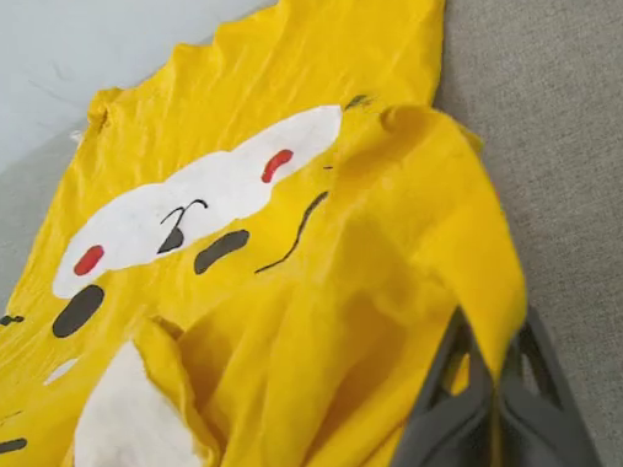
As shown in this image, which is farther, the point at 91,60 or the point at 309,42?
the point at 91,60

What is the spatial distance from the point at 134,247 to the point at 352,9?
0.190 m

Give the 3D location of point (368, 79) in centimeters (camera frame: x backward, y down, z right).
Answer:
(-32.6, -8.1, 2.9)

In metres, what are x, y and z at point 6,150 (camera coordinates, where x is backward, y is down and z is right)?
(-0.898, -0.104, -0.370)

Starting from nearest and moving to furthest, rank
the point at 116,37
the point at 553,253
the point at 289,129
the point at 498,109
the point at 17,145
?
the point at 553,253 < the point at 498,109 < the point at 289,129 < the point at 116,37 < the point at 17,145

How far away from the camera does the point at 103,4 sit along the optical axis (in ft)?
2.241

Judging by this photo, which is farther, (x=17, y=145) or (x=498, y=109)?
(x=17, y=145)

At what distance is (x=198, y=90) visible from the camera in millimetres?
464

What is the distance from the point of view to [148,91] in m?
0.517

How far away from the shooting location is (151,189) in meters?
0.424

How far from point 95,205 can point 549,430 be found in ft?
1.435

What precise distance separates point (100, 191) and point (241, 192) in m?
0.173

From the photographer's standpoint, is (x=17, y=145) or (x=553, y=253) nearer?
(x=553, y=253)

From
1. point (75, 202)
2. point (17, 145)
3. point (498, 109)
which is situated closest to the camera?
point (498, 109)

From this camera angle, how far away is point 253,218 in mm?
310

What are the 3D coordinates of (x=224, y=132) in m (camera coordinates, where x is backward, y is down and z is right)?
(-0.402, -0.062, -0.050)

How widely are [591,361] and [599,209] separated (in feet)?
0.192

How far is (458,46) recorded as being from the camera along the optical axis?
305 millimetres

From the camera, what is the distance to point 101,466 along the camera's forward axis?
19.8cm

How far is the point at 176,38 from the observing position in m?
0.712

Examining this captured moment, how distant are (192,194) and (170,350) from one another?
214 millimetres

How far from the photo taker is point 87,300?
15.10 inches

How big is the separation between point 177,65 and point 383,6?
196 mm
